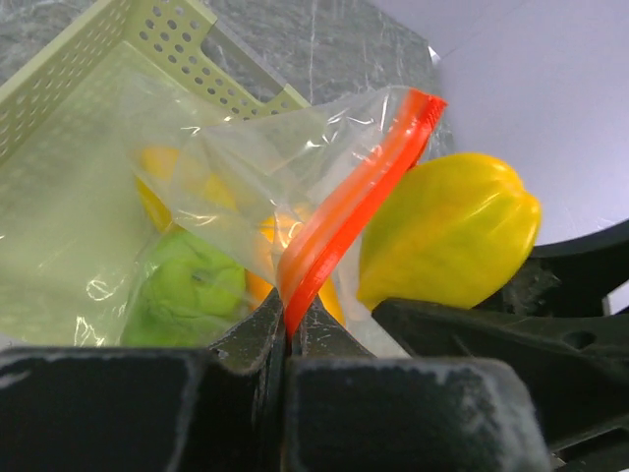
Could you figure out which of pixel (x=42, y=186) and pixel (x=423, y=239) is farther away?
pixel (x=42, y=186)
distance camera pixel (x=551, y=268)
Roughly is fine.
about 7 inches
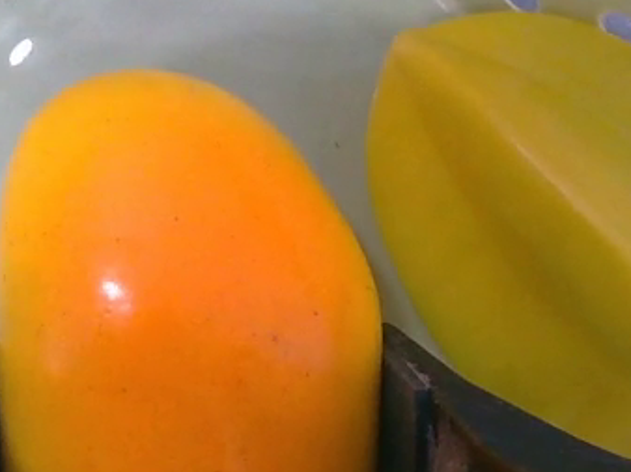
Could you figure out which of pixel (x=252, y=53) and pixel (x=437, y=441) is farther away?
pixel (x=252, y=53)
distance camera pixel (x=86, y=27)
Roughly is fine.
about 6 inches
